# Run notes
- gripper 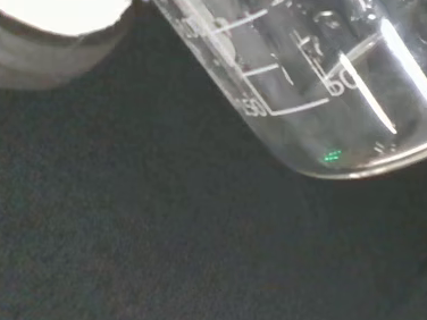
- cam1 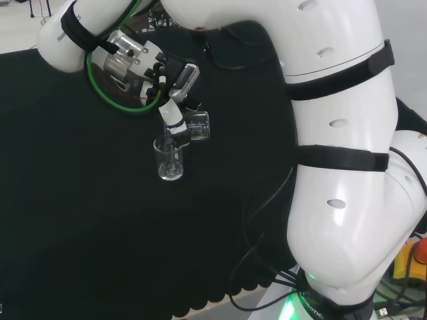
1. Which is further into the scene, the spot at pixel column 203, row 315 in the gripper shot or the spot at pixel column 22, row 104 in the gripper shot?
The spot at pixel column 203, row 315 in the gripper shot
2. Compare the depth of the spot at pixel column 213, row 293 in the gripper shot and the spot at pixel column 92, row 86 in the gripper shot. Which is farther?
The spot at pixel column 213, row 293 in the gripper shot
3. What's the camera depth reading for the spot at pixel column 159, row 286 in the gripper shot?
30.5cm
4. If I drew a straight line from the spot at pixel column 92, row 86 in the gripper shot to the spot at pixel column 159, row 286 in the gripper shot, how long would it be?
9.2cm
